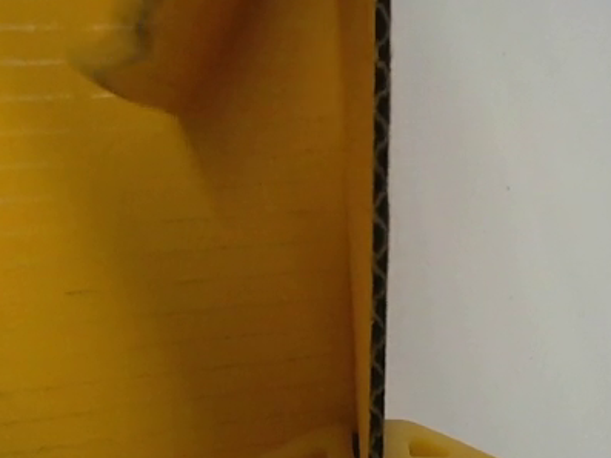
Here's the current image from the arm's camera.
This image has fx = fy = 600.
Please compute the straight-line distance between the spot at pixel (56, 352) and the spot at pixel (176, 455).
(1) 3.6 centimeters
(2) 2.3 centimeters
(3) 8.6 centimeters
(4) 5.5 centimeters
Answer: (2)
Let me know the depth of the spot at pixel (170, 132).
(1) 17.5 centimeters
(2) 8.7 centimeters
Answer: (2)
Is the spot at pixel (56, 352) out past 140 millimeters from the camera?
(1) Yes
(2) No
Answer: (2)
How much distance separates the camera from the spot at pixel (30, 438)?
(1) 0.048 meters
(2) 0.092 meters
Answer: (2)
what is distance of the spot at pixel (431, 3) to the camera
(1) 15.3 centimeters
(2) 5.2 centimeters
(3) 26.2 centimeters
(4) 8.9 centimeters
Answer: (3)
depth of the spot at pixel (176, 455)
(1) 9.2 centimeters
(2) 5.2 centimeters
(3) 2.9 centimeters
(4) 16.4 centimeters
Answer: (1)
